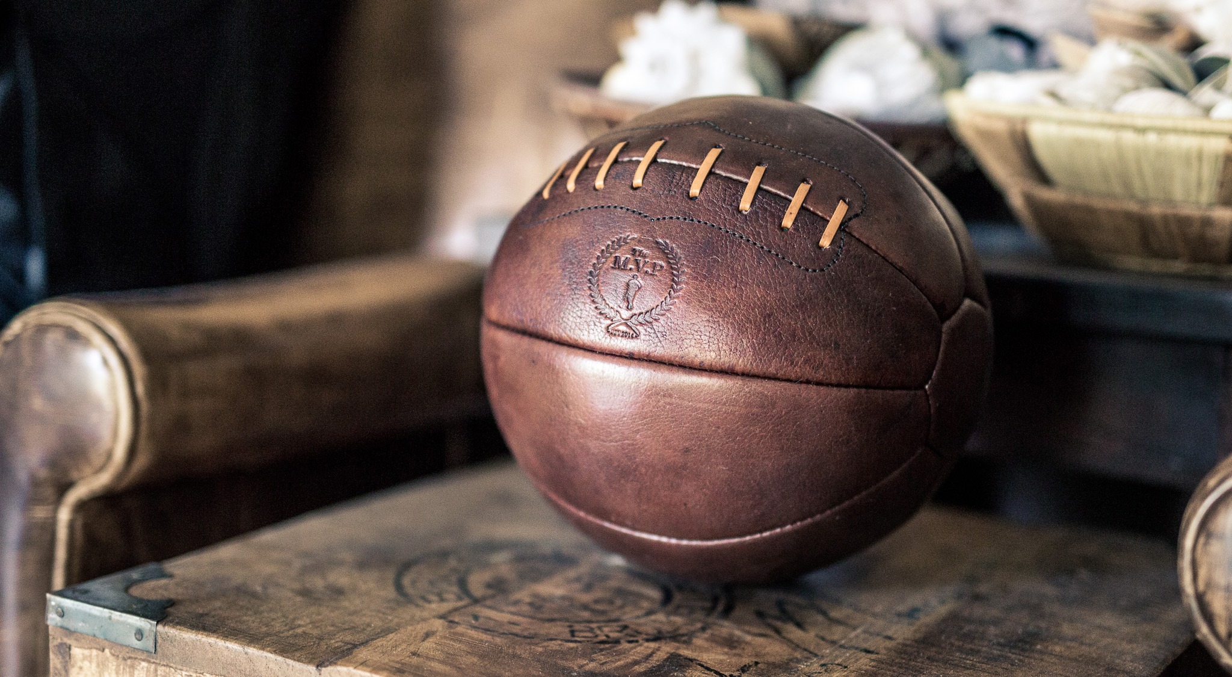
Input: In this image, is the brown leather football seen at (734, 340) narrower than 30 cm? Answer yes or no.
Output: yes
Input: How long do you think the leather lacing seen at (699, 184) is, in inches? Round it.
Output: 5 in
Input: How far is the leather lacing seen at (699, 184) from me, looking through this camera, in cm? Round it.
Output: 77 cm
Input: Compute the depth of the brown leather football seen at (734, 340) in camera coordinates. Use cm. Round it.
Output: 75 cm
